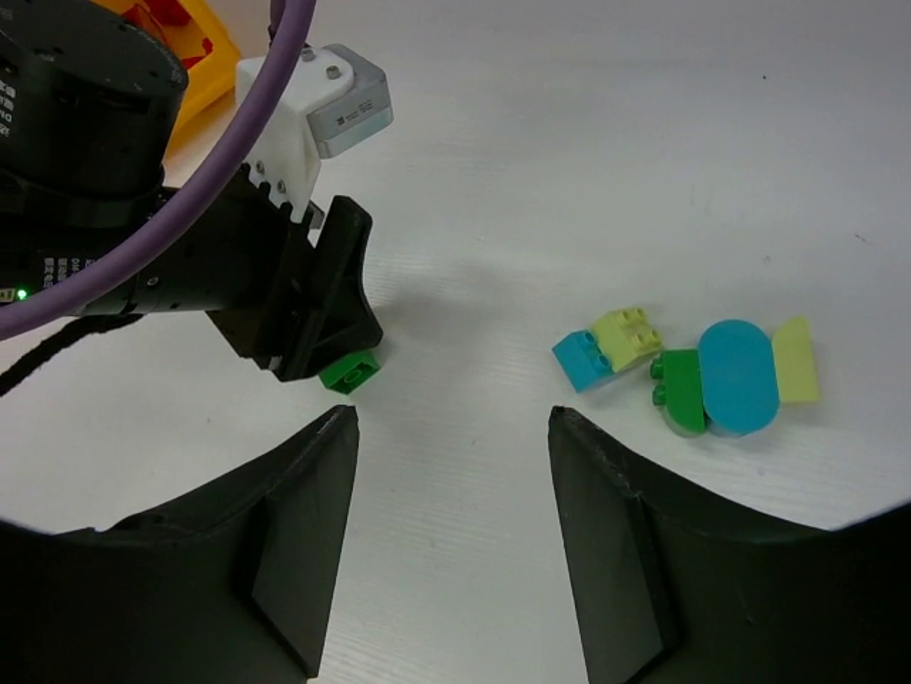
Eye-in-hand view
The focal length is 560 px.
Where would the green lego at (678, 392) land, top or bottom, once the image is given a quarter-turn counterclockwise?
Top.

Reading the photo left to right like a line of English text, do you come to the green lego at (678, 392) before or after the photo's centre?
After.

